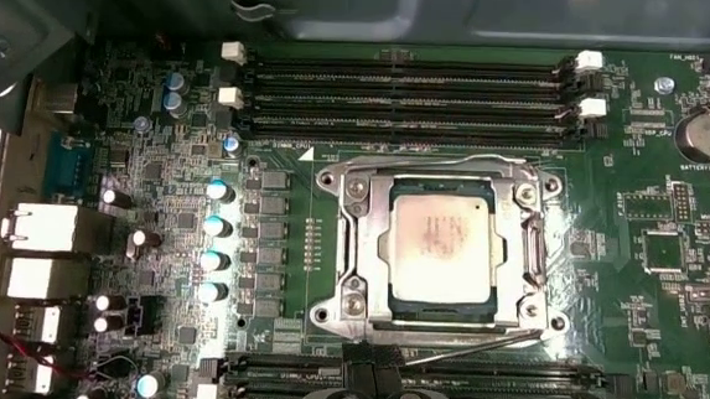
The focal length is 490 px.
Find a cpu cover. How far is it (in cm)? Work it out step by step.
Pixel: (367, 244)
Opposite edges: (337, 252), (543, 250)
Span in the image = sqrt((543 - 337)^2 + (252 - 250)^2) = 206 px
Real span ≈ 8.3 cm
Distance = focal length * real span / span in the image = 490 * 8.3 / 206 = 19.7 cm
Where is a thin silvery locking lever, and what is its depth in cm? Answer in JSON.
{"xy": [442, 355], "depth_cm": 19.1}
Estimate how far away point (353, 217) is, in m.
0.200
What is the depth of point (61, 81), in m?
0.206
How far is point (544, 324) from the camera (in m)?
0.189
